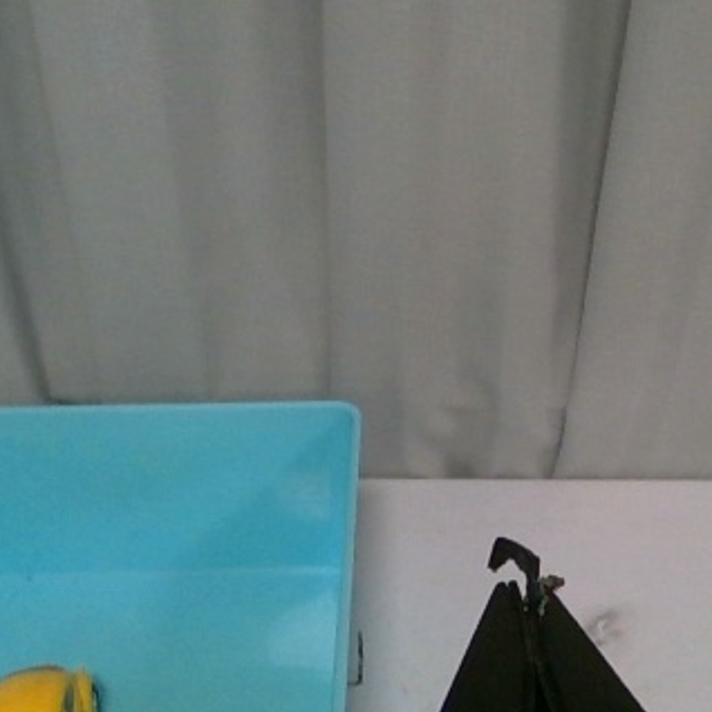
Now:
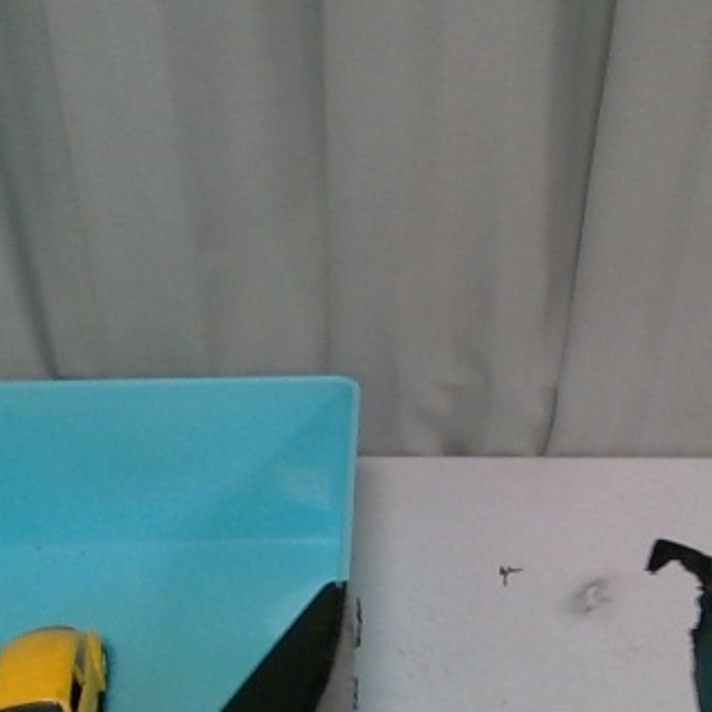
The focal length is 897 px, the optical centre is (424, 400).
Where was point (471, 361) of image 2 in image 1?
[477, 382]
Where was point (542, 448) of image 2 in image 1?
[550, 471]
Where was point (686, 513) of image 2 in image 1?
[699, 540]
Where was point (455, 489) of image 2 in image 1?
[460, 513]
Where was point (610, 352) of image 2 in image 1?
[620, 373]
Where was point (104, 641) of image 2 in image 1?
[94, 680]
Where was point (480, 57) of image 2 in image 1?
[487, 70]
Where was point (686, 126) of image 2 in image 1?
[701, 142]
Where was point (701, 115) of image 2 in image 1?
out of view
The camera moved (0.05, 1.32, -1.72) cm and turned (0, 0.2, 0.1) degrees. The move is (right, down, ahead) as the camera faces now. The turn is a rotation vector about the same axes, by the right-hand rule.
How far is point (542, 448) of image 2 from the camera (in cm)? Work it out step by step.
In image 1: (550, 471)
Lens distortion: small
Without the rotation = (550, 471) rotated by (0, -0.2, -0.1) degrees = (547, 471)
Parallax in y = 471 − 448 = 23 px
Pixels from centre = 471 − 400 = 71 px
Depth = (focal length × move down − pixels from centre × move ahead) / parallax = (897 × 1.32 − 71 × (-1.72)) / 23 = (1184.04 − (-122.12)) / 23 = 1306.16 / 23 = 56.8 cm
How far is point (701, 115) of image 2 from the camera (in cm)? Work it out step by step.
In image 1: out of view, so can't triangulate
Depth by eye ≈ 42.9 cm
